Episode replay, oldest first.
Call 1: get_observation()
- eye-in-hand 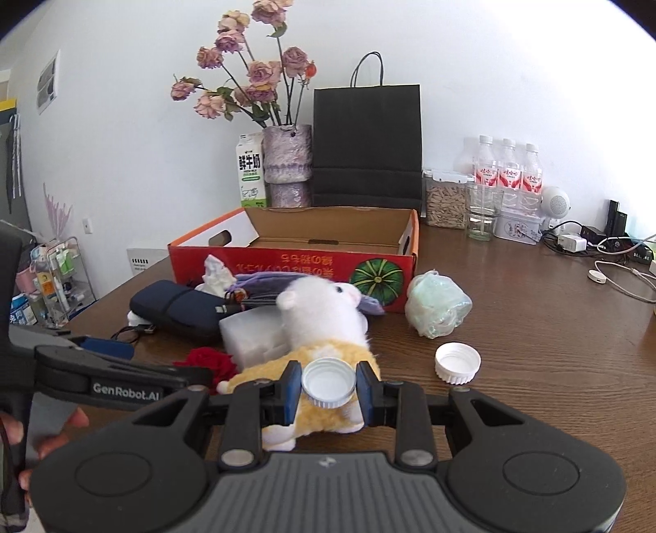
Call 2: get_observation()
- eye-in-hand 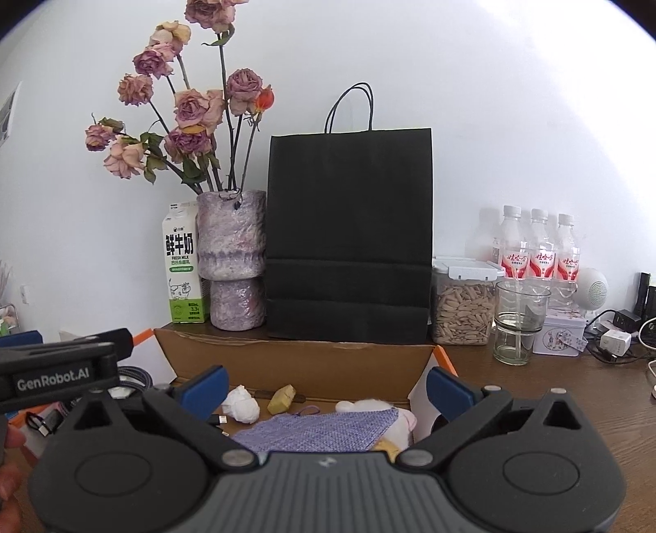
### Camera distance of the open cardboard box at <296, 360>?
Around 0.311 metres.

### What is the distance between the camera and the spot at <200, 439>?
Around 0.060 metres.

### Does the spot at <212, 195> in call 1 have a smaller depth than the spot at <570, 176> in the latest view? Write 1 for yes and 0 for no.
0

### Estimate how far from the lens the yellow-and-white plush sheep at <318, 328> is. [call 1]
Around 0.208 metres.

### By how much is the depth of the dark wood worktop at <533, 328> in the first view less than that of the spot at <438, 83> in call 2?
0.138 metres.

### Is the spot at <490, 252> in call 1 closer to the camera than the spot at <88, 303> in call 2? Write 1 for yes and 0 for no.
1

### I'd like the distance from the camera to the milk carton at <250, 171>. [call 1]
Around 0.753 metres.

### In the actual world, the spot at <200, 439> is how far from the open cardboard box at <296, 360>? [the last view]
Around 0.254 metres.

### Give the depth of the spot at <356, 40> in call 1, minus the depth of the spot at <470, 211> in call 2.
0.091 metres.

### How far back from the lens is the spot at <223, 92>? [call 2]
Around 0.350 metres.

